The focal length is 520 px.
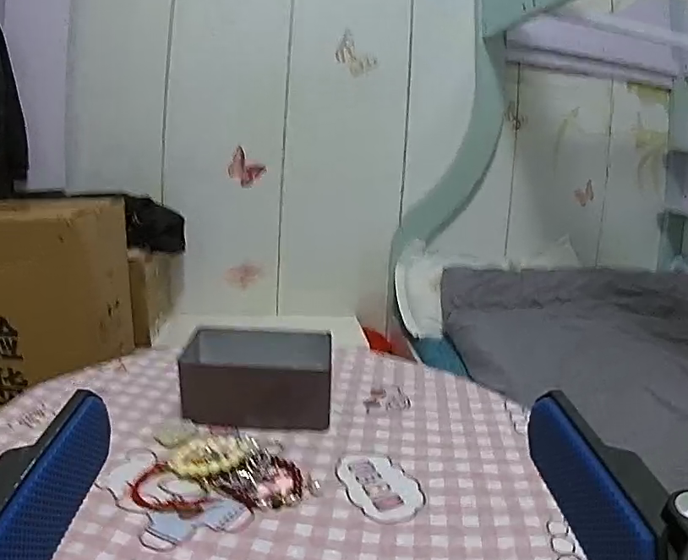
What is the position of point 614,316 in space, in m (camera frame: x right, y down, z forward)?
(0.764, 0.113, 1.341)

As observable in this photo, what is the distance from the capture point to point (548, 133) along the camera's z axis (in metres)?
1.694

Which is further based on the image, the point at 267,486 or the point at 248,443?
the point at 248,443

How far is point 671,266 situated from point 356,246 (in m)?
1.280

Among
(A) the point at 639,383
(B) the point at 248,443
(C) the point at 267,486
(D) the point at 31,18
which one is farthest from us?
(D) the point at 31,18

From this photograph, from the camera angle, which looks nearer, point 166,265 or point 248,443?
point 248,443

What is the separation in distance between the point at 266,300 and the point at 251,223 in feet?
0.868

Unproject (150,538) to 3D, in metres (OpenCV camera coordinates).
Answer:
(-0.130, 0.181, 0.312)

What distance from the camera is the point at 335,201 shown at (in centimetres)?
168.9

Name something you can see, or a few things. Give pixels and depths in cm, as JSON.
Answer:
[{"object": "box", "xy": [257, 390], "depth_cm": 46.2}, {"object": "grey mattress", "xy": [657, 337], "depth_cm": 119.6}]

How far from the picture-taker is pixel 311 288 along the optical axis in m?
1.753

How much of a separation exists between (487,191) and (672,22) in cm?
111.4

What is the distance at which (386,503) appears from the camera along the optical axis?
37.5 centimetres

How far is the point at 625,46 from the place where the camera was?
5.264ft

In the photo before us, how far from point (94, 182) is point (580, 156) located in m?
1.699

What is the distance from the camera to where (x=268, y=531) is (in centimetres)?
33.8

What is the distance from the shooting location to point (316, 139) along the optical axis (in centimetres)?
163.0

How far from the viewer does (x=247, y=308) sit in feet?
5.725
